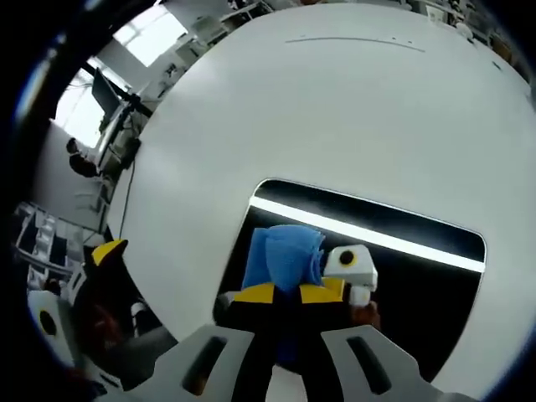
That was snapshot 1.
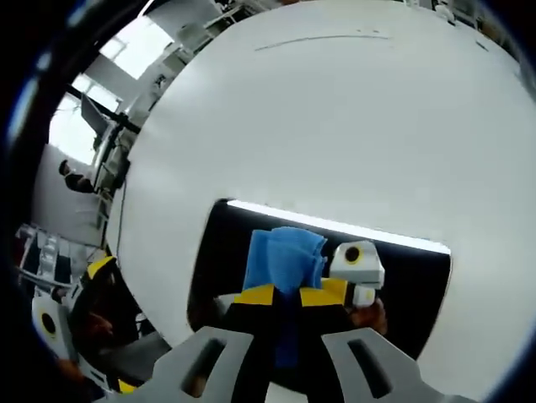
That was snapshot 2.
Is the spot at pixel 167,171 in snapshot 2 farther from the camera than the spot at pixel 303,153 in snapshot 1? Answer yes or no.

Yes

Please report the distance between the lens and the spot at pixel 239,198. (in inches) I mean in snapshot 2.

7.1 in

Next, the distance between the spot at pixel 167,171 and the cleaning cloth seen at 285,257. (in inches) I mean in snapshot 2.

10.5 in

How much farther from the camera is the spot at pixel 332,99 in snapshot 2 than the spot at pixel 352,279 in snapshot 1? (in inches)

2.1 in

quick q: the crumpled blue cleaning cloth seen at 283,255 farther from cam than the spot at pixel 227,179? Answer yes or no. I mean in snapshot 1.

No

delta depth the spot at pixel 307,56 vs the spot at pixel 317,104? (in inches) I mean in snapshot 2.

1.6 in

